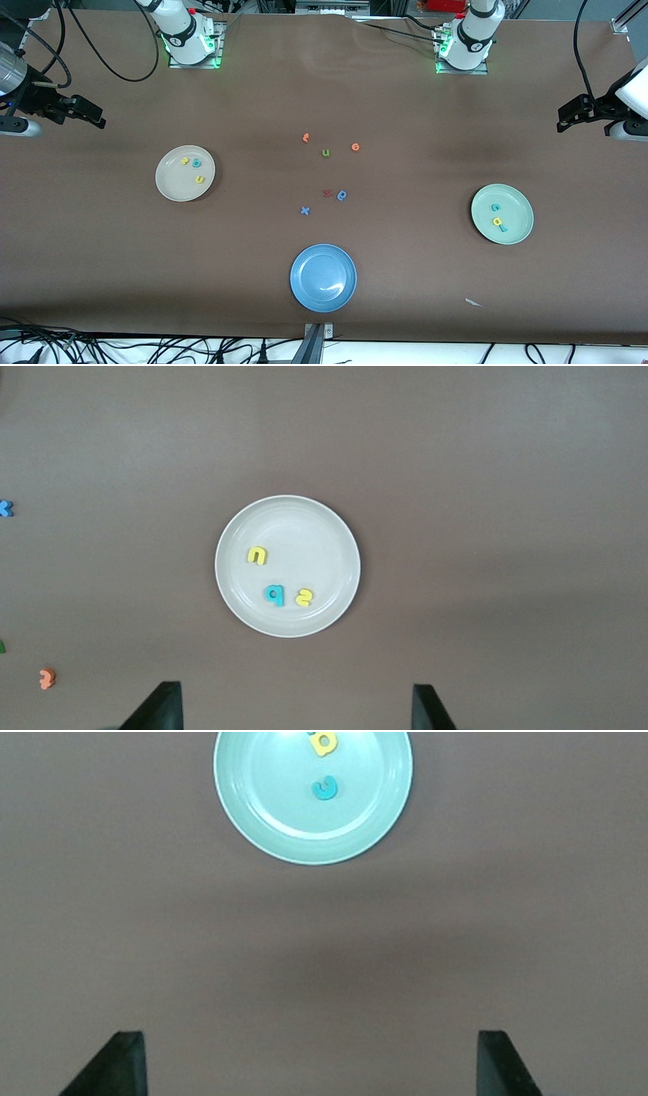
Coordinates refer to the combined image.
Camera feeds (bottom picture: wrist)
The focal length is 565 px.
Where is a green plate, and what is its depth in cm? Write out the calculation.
Pixel: (265, 790)
Edges: (213, 764), (412, 764)
Span in pixels = 412 - 213 = 199 px
True span ≈ 19.9 cm
Distance from the camera = focal length · true span / span in pixels = 565 · 19.9 / 199 = 56.5 cm
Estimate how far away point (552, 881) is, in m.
0.59
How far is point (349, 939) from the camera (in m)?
0.60
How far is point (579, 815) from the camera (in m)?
0.58
